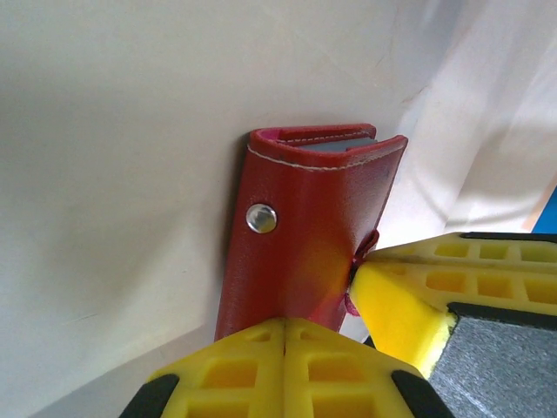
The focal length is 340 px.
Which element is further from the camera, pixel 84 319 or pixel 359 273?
pixel 359 273

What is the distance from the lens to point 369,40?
101mm

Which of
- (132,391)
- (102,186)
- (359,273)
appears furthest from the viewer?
(359,273)

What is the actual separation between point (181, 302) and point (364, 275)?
6.3cm

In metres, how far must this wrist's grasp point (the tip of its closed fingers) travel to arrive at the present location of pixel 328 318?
0.028

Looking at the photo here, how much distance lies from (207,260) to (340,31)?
0.217 feet

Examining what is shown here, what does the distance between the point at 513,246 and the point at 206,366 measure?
10.0cm

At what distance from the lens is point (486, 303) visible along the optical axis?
0.084m

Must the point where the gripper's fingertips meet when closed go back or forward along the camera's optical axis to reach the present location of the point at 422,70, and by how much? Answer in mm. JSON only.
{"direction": "forward", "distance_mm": 59}

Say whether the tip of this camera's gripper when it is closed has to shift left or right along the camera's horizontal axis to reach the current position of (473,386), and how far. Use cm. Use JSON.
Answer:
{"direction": "right", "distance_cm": 4.7}

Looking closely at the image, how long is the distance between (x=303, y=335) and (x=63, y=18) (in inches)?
2.90

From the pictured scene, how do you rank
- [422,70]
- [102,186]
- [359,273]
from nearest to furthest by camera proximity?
[102,186] → [359,273] → [422,70]

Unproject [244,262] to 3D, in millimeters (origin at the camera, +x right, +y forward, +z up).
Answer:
(-8, 80, -13)

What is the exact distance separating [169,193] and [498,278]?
0.293 feet

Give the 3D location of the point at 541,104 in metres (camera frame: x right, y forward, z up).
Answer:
(0.425, 0.547, 0.167)

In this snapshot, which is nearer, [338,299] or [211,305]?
[211,305]

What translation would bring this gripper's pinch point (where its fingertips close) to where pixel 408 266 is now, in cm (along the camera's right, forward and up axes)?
(3.9, 1.4, 1.6)

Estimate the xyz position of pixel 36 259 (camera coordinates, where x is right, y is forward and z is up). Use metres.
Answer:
(-0.034, 0.047, -0.007)

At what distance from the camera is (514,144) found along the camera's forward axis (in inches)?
22.55

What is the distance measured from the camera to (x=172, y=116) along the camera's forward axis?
5.6cm

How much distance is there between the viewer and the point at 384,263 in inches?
4.45

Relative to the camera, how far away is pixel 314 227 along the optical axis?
0.080 metres

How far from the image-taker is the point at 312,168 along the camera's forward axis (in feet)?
0.232

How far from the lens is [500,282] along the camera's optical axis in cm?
9.3

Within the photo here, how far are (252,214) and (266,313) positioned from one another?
0.089 ft

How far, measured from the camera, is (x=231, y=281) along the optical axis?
83 millimetres

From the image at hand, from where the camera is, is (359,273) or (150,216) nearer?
(150,216)
